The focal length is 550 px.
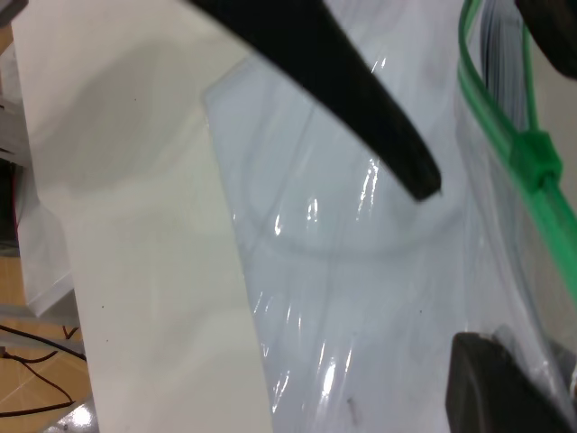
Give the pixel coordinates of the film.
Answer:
[343, 297]

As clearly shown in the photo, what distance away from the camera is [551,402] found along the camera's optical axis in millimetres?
113

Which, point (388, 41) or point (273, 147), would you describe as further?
point (273, 147)

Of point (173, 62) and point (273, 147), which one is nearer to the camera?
point (273, 147)

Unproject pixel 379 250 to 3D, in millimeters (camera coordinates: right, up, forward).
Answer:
(48, -15, 275)

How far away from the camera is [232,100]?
14.47 inches

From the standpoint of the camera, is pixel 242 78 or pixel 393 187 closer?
pixel 393 187

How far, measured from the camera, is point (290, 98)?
0.338 m

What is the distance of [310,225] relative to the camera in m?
0.307

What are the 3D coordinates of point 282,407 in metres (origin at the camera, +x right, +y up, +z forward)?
(-0.001, -0.098, 0.289)

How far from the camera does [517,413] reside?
0.094 m

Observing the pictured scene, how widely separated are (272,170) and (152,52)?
17.1 cm

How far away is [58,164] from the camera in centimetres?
47.4

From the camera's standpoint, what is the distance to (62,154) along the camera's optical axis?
474mm

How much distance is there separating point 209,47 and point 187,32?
31 mm

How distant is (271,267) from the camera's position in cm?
31.5

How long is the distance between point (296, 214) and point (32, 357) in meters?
1.033

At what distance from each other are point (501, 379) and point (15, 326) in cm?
110.2
